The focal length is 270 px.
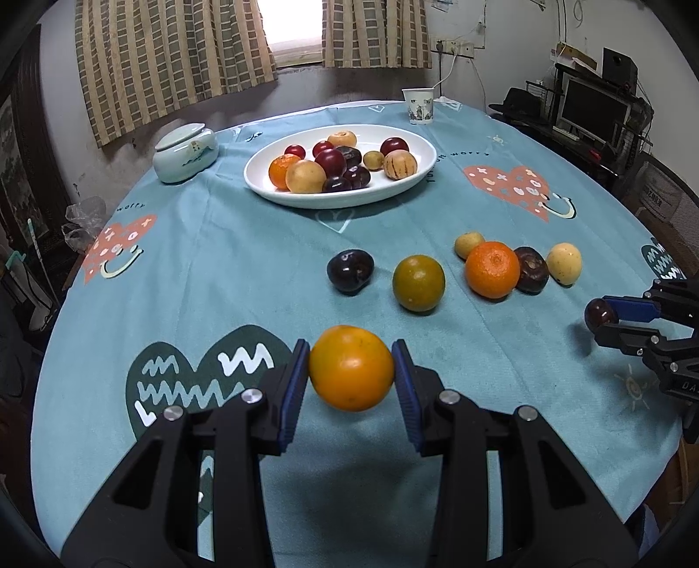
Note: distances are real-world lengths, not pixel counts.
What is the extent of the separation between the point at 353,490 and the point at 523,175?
43.7cm

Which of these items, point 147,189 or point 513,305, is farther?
point 147,189

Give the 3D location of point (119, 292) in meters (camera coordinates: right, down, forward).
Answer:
(-0.251, 0.018, 0.213)

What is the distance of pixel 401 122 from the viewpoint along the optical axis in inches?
19.67

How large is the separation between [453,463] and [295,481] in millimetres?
104

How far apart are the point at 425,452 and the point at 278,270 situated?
0.622 feet

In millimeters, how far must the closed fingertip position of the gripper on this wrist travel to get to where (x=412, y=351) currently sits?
57

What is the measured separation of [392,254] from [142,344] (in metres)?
0.233

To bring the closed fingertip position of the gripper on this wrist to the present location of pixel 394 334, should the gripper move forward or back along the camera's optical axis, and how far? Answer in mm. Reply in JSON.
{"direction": "forward", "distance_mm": 46}

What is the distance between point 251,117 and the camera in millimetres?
958

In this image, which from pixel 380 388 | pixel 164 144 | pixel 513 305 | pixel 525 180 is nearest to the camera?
pixel 380 388

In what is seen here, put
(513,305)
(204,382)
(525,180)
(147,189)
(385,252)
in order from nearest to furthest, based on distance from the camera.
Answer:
1. (204,382)
2. (513,305)
3. (385,252)
4. (525,180)
5. (147,189)

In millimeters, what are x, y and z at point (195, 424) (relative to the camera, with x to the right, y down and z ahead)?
(-50, 48, 67)

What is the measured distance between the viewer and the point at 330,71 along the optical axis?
89.7cm

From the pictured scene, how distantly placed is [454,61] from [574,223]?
3.910 feet

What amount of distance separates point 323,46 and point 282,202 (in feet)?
3.001

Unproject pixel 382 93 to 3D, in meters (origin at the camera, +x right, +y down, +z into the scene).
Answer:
(0.150, -0.835, 1.013)

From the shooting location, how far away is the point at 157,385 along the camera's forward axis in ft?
0.492

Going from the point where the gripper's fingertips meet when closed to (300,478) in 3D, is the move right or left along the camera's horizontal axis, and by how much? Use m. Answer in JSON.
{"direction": "left", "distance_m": 0.026}

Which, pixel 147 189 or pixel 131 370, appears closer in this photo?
pixel 131 370

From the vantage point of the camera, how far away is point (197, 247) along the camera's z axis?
254mm

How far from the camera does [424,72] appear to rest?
95.1 cm

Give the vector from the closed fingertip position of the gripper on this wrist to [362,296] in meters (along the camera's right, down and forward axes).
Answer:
(0.010, -0.020, 0.072)

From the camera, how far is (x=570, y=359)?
0.144 meters

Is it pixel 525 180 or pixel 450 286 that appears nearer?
pixel 450 286

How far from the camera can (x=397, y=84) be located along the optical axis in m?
0.989

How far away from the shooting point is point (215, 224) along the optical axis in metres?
0.281
